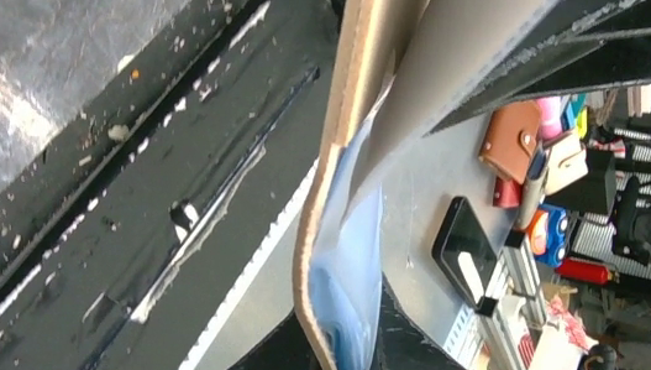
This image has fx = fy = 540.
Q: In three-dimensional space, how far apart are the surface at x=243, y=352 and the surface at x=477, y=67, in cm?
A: 34.7cm
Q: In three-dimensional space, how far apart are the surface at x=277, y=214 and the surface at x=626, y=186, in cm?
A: 381.7cm
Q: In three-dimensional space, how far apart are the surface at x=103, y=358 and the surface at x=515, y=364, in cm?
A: 68.0cm
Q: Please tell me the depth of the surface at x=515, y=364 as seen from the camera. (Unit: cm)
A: 80.1cm
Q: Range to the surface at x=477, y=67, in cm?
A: 7.1cm
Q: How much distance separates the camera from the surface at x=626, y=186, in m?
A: 3.565m
